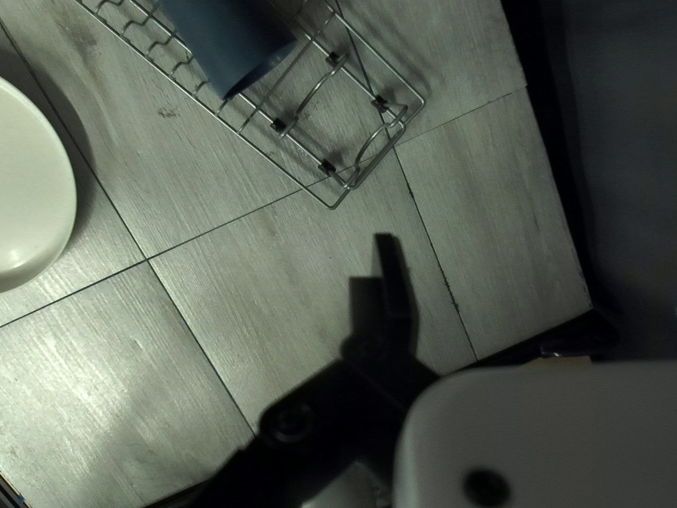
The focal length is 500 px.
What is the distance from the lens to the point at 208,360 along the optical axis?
63.2 cm

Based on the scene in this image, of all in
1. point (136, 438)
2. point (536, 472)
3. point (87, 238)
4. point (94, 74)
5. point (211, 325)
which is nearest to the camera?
point (536, 472)

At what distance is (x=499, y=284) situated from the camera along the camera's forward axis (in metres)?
0.642

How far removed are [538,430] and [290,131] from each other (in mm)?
509

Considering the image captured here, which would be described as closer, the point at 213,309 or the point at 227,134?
the point at 227,134

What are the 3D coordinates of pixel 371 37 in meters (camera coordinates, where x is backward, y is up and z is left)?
(-0.529, 0.227, -0.034)

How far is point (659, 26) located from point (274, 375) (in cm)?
55.7

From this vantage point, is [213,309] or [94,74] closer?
[94,74]

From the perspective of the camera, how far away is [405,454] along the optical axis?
75mm

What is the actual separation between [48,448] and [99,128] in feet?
1.366

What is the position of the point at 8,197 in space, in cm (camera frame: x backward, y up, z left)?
(-54.0, 6.0, 35.5)

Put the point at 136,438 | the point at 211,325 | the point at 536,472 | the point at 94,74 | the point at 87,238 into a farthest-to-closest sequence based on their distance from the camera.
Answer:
1. the point at 136,438
2. the point at 211,325
3. the point at 87,238
4. the point at 94,74
5. the point at 536,472

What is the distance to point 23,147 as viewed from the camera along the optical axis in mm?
524

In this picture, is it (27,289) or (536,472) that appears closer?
(536,472)

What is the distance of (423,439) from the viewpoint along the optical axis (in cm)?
7.5

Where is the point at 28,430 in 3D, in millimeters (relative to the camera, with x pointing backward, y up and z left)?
(-635, -222, 391)

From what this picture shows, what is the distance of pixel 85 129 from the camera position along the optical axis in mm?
527

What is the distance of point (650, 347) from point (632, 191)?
0.198 meters

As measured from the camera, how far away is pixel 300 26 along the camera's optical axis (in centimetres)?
51.3

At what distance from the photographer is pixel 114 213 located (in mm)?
559

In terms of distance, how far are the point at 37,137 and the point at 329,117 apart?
1.002 feet

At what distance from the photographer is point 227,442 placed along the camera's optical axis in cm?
67.4

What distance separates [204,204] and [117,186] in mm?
94
